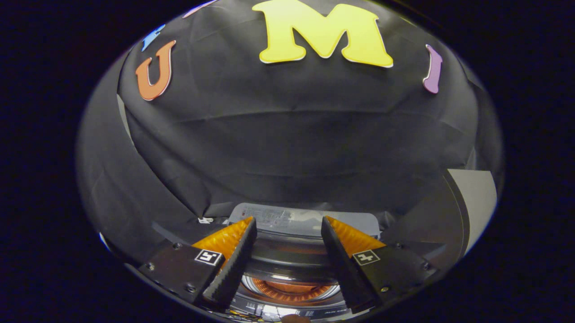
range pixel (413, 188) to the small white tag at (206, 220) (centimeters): 149.2
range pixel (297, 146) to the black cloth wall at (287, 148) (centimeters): 3.6
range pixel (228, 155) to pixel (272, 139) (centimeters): 22.0
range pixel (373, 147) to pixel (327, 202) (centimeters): 45.8
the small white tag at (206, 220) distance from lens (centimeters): 90.8
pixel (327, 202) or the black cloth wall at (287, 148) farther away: pixel (327, 202)
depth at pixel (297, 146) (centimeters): 50.4
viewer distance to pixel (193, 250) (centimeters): 6.1
